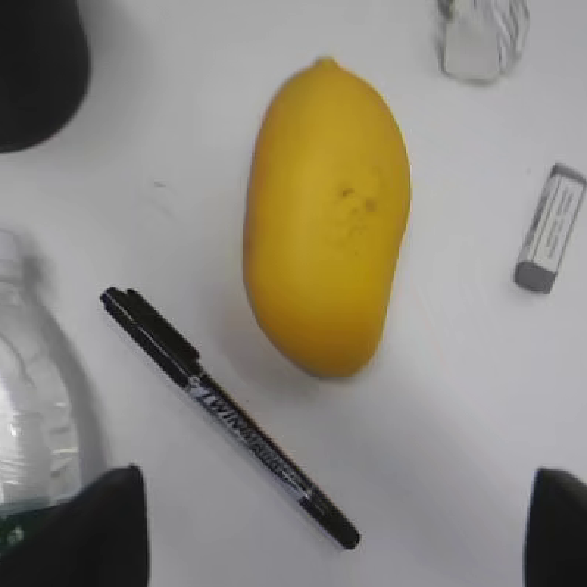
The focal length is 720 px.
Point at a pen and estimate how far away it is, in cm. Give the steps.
Pixel: (230, 417)
Opposite edges: (108, 289), (360, 541)
Apparent span = √((360 − 108)² + (541 − 289)²) = 356 px
Actual span ≈ 13.8 cm
Distance from the camera = focal length × actual span ÷ apparent span = 720 × 13.8 ÷ 356 = 27.9 cm
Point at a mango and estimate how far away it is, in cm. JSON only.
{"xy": [327, 214], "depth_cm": 24.8}
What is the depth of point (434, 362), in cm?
30.5
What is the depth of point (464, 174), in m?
0.321
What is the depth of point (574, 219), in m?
0.321
